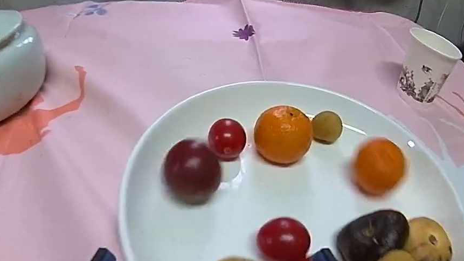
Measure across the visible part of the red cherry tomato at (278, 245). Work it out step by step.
True span ≈ 2.9 cm
Opposite edges: (266, 257), (302, 224)
Span in pixels = √((302 - 266)² + (257 - 224)²) = 49 px
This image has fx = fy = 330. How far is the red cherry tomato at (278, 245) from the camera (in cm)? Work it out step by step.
Distance = focal length × true span / span in pixels = 330 × 2.9 / 49 = 19.5 cm
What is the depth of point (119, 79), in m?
0.32
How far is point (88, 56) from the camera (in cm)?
34.0
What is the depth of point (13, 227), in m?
0.20
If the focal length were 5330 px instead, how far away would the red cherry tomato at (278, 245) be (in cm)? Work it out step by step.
Distance = focal length × true span / span in pixels = 5330 × 2.9 / 49 = 315.4 cm
